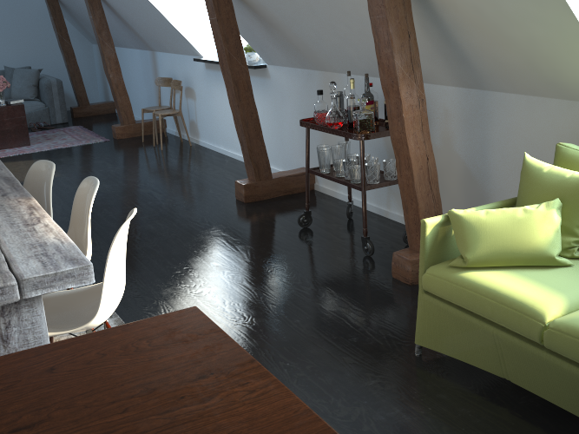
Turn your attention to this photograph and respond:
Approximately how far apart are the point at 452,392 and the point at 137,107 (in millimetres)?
7866

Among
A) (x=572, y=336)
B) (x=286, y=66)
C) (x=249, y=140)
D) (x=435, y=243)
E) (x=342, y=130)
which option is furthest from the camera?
(x=286, y=66)

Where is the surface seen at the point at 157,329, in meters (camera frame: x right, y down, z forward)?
(-0.27, 0.23, 1.57)

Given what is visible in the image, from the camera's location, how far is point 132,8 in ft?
26.3

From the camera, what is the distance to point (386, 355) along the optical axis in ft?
11.0

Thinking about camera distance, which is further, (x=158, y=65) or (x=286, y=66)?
(x=158, y=65)

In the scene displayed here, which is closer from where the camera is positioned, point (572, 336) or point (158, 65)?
point (572, 336)

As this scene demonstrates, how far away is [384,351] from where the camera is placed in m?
3.40

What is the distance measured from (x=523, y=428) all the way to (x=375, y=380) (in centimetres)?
63

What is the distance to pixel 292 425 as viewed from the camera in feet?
3.92

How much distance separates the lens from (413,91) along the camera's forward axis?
3.83 m

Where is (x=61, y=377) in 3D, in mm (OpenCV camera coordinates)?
(-415, 291, 1396)

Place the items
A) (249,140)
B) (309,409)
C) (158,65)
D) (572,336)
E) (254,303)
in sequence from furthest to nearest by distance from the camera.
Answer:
(158,65) → (249,140) → (254,303) → (572,336) → (309,409)

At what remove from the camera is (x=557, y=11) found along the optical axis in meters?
3.18

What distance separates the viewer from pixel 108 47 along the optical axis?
8670 millimetres

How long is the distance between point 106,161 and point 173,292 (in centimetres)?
389

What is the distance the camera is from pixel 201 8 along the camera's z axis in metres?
7.59

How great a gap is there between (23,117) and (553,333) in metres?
7.56

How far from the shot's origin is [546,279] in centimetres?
290

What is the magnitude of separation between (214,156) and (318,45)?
2569mm

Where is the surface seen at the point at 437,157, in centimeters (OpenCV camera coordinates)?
(90, -36, 468)

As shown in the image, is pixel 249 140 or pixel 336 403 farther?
pixel 249 140

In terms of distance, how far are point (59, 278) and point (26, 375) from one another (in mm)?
985
